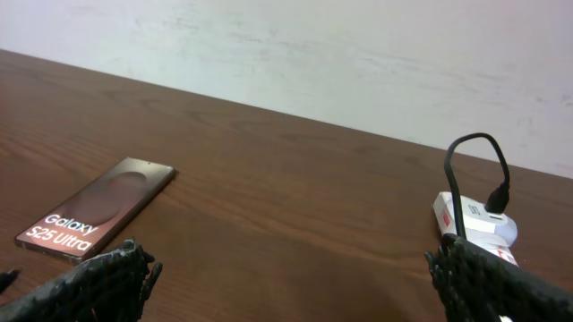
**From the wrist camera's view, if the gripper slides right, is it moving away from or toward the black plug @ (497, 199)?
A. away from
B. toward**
B. toward

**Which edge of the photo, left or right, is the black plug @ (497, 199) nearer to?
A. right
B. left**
A. right

